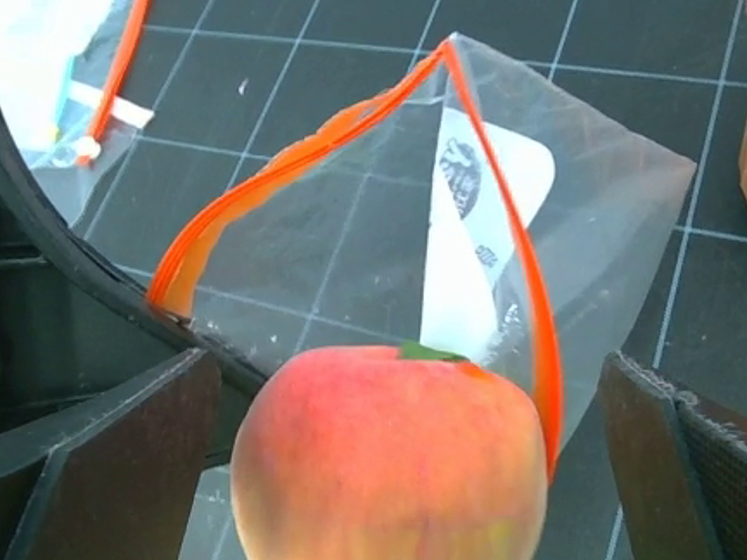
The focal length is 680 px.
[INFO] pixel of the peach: (389, 510)
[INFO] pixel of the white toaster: not in this picture
